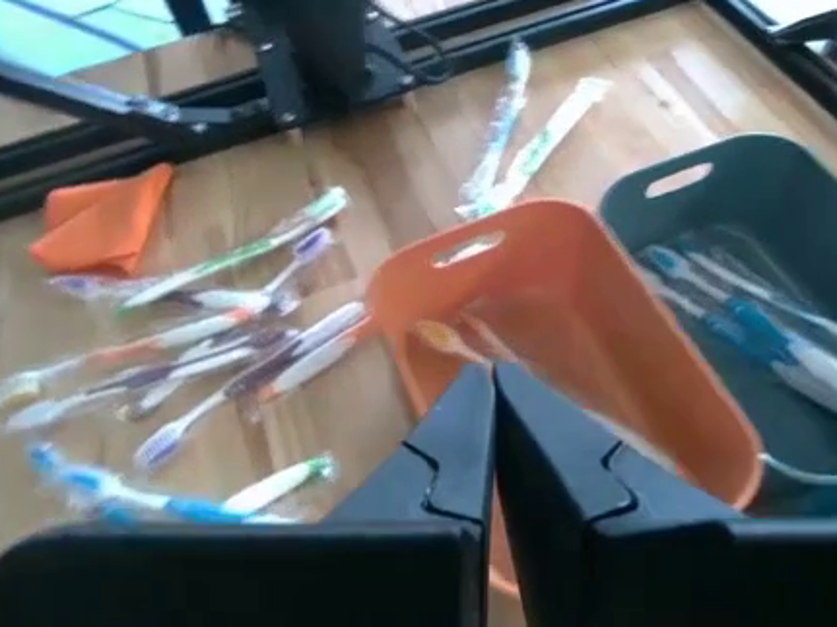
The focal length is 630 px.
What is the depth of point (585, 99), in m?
0.544
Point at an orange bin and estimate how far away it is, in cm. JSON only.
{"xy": [529, 268], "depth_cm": 41.9}
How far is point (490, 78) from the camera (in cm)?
57.4
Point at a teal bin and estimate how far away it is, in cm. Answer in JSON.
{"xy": [770, 206], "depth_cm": 42.5}
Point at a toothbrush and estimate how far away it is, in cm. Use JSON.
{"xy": [331, 202], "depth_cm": 49.0}
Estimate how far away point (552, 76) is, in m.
0.568
